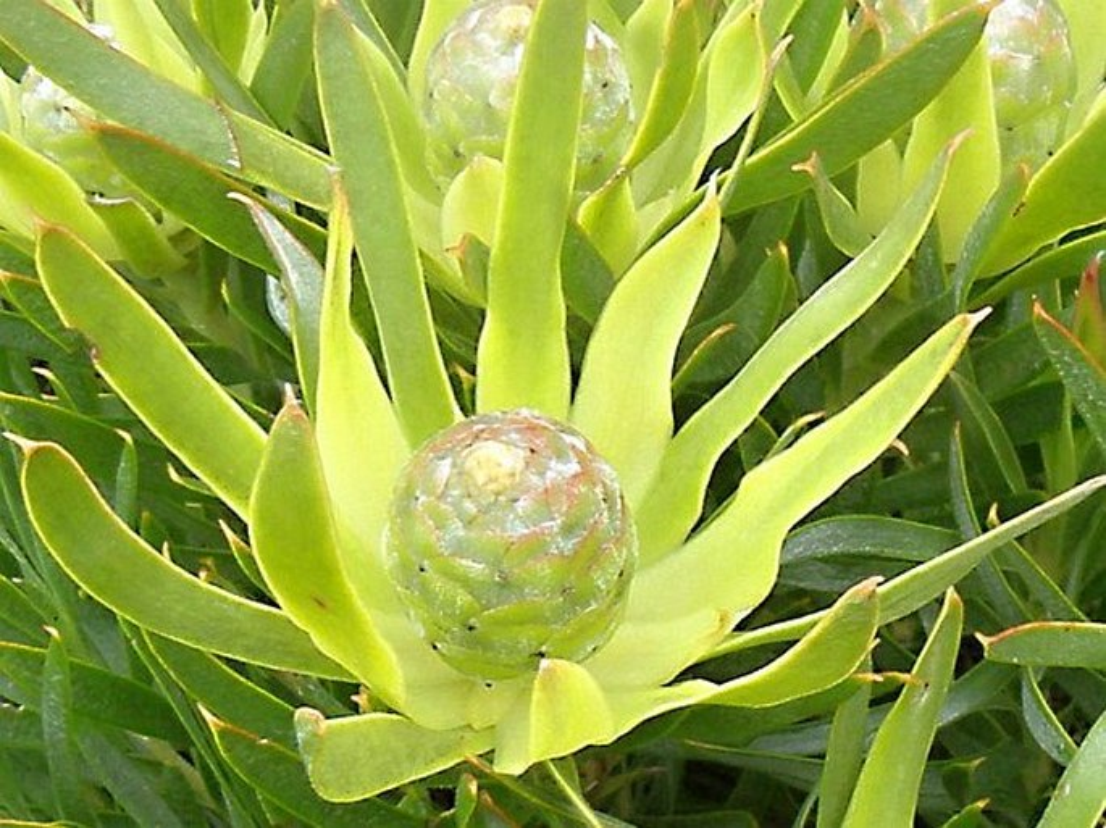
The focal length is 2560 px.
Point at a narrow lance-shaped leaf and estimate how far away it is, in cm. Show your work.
Position in the image: (370, 478)
Edge pixels: (336, 188), (418, 715)
Span in pixels = √((418 - 336)² + (715 - 188)²) = 533 px
True span ≈ 4.1 cm
Distance = focal length × true span / span in pixels = 2560 × 4.1 / 533 = 19.7 cm
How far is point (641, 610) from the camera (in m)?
0.199
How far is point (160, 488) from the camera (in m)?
0.228
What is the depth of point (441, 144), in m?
0.214
